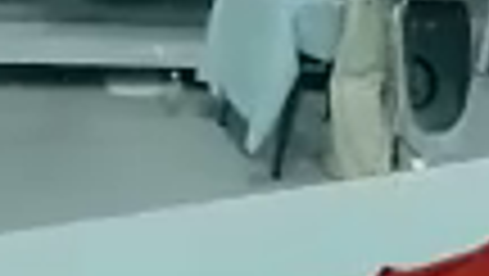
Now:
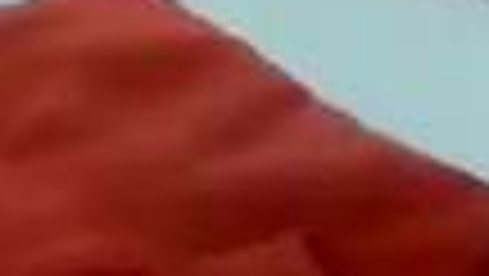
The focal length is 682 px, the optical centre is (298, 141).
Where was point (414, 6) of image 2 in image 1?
out of view
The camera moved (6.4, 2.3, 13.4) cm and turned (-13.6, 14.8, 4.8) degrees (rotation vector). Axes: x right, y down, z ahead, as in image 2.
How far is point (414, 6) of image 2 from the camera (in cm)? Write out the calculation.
Match in image 1: out of view, so can't triangulate
Depth ≈ 50.3 cm
